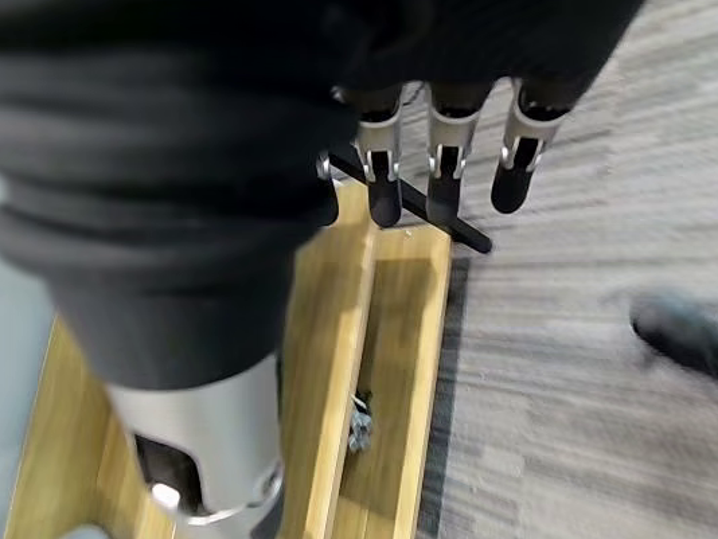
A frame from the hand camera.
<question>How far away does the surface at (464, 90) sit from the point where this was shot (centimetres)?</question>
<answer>Somewhere near 11.0cm.</answer>
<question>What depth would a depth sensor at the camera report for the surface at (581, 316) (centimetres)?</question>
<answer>60.6cm.</answer>
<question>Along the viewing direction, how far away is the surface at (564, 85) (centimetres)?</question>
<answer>8.6cm, roughly.</answer>
